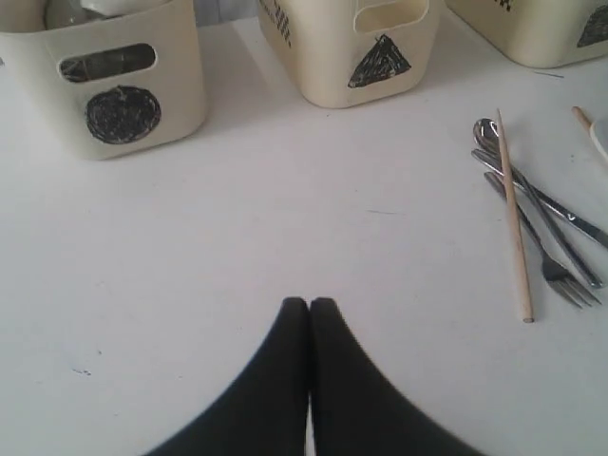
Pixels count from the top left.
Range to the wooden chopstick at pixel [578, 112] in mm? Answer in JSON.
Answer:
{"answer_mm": 518}
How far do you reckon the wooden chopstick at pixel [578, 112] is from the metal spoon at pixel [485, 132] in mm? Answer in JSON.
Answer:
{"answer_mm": 119}
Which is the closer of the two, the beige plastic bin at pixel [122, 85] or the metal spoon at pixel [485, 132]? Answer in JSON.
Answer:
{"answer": "beige plastic bin"}
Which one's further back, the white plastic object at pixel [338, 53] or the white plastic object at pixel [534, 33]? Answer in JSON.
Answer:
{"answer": "white plastic object at pixel [534, 33]"}
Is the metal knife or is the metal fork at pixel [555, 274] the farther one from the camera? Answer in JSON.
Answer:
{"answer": "metal knife"}
